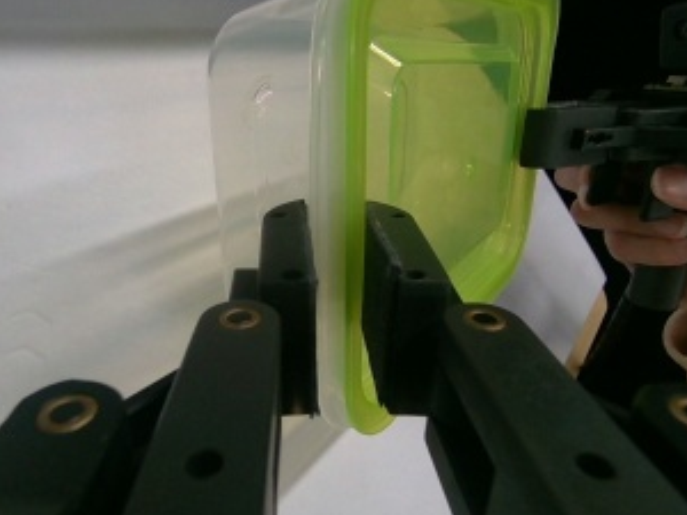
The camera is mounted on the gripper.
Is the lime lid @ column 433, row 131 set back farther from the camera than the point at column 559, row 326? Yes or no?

no

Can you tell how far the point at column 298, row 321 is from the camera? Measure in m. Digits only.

0.082

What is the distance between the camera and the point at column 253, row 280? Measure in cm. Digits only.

9.1

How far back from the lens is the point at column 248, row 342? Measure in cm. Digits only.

6.9

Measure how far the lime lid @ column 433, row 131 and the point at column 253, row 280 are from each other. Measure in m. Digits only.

0.116

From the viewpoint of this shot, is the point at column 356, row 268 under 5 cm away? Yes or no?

no

